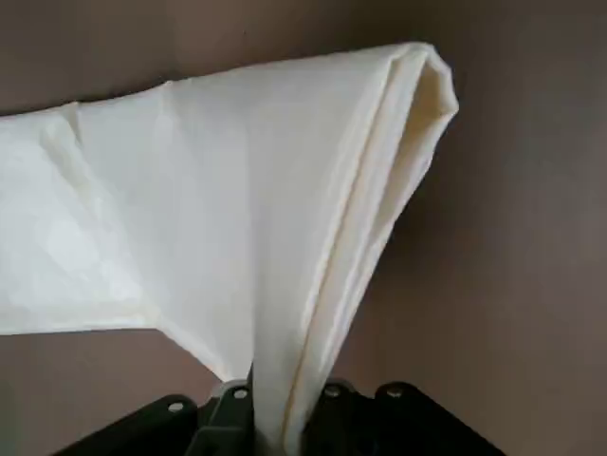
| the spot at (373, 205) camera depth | 9.8 cm |
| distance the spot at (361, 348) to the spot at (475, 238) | 16.6 cm |
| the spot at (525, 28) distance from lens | 27.3 cm |
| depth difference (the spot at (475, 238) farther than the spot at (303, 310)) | 22.8 cm |
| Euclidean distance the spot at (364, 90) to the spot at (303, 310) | 6.4 cm |
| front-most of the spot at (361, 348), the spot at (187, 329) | The spot at (187, 329) |
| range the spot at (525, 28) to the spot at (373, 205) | 27.1 cm |
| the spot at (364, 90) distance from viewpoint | 9.2 cm |
